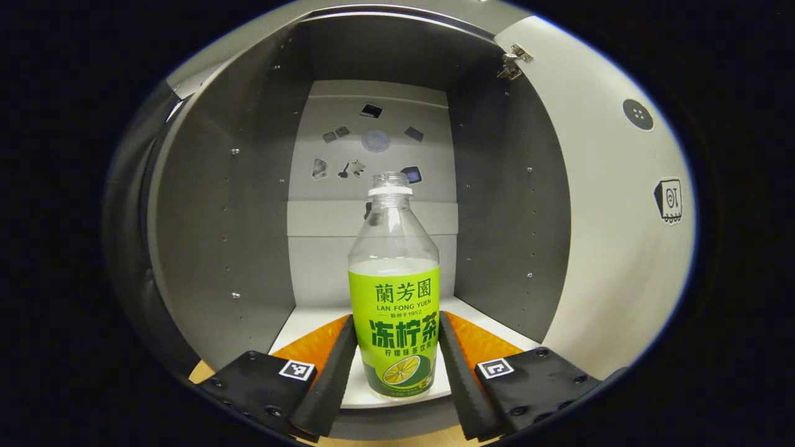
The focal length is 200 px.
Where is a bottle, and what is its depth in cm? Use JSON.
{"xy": [393, 256], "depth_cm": 10.2}
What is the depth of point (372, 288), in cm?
9.9
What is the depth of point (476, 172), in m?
0.313
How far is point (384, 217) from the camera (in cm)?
11.2
